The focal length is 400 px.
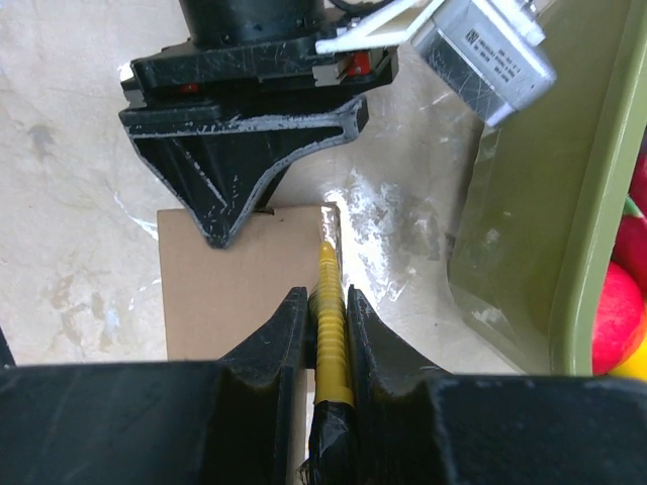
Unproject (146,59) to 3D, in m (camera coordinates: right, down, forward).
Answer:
(-0.071, -0.073, 0.151)

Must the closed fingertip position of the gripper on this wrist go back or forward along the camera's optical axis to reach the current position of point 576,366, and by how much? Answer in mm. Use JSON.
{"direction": "back", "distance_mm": 20}

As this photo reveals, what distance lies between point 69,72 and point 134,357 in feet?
0.659

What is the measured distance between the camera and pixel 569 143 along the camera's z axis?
0.153 m

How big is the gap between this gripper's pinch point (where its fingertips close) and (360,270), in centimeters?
14.5

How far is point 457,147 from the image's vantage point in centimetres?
29.1

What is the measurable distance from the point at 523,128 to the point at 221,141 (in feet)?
0.477

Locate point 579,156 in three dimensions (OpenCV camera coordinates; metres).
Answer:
(0.091, -0.034, 0.144)

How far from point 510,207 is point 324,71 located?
0.116 meters

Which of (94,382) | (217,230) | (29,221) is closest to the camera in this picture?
(94,382)

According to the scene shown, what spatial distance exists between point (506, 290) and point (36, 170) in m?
0.303

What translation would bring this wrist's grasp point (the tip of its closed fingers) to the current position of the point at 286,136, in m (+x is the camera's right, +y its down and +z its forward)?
(-0.016, -0.061, 0.003)

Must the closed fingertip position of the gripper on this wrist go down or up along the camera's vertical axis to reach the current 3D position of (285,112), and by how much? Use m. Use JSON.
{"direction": "up", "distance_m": 0.067}

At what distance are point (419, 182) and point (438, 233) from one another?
0.134ft

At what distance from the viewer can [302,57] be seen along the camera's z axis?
0.133 m

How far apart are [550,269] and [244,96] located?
0.136 m

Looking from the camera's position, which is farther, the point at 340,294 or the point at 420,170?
the point at 420,170

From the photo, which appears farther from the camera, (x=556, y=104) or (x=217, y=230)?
(x=217, y=230)

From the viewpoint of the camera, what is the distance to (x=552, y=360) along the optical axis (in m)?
0.135

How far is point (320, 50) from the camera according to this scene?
13.0cm

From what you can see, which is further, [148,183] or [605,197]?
[148,183]

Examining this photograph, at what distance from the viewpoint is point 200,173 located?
7.30 inches

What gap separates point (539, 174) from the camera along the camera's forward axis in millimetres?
172

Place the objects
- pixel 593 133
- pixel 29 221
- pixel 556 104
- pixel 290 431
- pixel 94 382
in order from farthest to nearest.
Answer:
pixel 29 221
pixel 556 104
pixel 593 133
pixel 290 431
pixel 94 382

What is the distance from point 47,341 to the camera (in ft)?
0.911

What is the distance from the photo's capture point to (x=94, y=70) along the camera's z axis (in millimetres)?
265

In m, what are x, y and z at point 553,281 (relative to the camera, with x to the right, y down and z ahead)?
(0.081, 0.012, 0.144)
